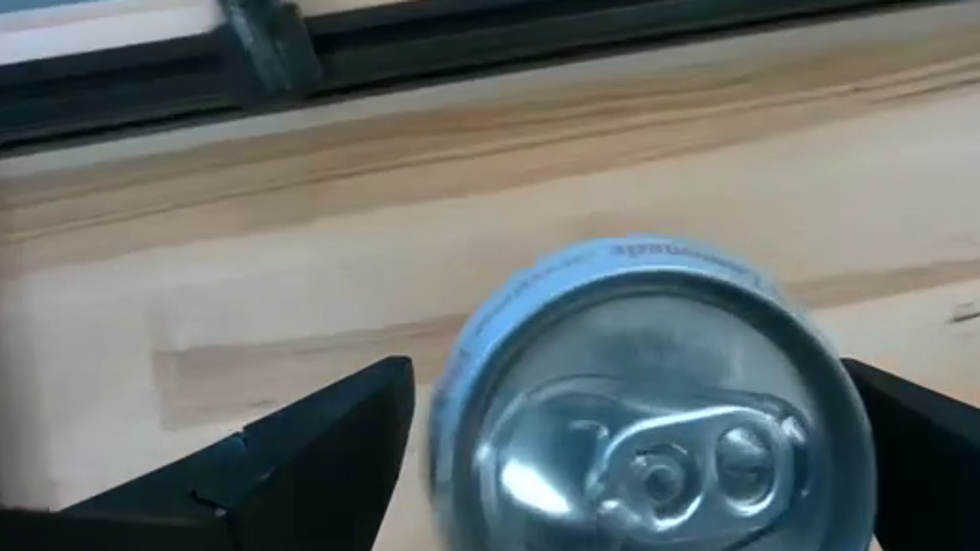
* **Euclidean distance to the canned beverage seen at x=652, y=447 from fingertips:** 3.1 centimetres.
